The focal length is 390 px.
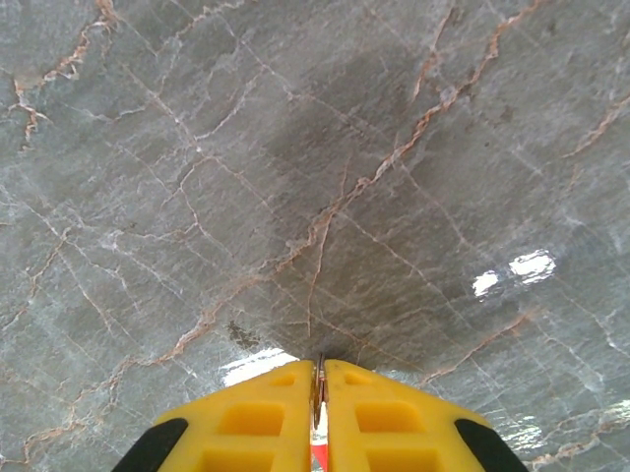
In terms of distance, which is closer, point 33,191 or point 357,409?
point 357,409

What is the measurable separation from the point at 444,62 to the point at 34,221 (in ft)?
0.345

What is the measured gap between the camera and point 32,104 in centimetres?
8.9

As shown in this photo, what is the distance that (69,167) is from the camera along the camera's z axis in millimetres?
92

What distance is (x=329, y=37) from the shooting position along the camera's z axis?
7.6 cm

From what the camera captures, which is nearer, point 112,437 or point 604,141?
point 604,141

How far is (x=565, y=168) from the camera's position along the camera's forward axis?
7.8 centimetres

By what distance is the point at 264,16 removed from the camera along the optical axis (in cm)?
7.6

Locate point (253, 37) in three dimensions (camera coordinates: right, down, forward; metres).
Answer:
(-0.013, -0.040, 0.078)

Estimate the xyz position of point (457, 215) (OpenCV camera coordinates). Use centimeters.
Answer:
(3.0, -0.4, 8.3)

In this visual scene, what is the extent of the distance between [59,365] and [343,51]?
4.59 inches

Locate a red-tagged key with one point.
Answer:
[318, 454]

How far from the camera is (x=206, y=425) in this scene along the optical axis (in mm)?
63

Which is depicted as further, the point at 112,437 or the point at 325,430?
the point at 112,437

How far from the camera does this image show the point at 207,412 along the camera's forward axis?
2.61 inches

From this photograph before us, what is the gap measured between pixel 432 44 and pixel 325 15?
22mm

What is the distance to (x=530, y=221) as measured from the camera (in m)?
0.082
